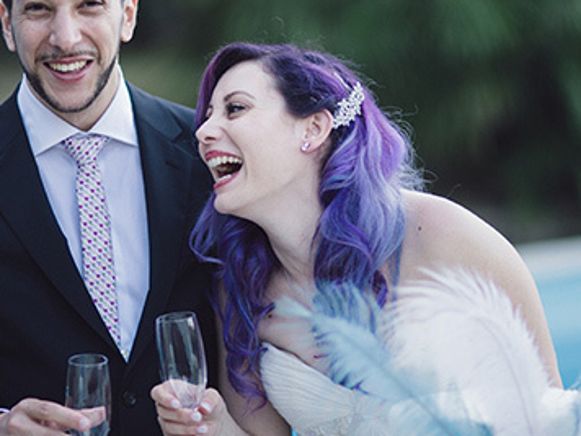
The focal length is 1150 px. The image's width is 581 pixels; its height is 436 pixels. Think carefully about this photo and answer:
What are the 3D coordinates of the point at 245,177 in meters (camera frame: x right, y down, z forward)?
(-0.10, -0.09, 2.56)

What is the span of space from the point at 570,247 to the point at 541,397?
535 centimetres

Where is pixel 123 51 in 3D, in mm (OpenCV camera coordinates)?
(-1794, -1784, 12239)

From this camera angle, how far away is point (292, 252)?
2.72 meters

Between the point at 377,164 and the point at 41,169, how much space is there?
78 cm

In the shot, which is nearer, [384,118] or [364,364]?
[364,364]

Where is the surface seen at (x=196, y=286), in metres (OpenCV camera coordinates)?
(-0.22, 0.16, 2.68)

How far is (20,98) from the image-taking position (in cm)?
265

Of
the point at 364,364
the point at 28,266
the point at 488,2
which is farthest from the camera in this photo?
the point at 488,2

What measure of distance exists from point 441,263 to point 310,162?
38cm

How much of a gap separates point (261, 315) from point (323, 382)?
0.21m

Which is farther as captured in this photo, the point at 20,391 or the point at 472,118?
the point at 472,118

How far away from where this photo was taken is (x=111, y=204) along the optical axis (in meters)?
2.65

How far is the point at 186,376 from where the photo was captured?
2.32 metres

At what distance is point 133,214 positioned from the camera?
2658 mm

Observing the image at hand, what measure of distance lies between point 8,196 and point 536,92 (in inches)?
260

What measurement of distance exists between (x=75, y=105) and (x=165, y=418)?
2.35 feet

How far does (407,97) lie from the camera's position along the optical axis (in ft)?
26.9

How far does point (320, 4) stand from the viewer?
26.7 feet

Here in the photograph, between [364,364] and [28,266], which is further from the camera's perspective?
[28,266]

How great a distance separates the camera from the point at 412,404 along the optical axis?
2010 millimetres

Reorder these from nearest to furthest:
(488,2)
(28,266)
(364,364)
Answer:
(364,364), (28,266), (488,2)

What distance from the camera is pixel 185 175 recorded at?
8.93 feet
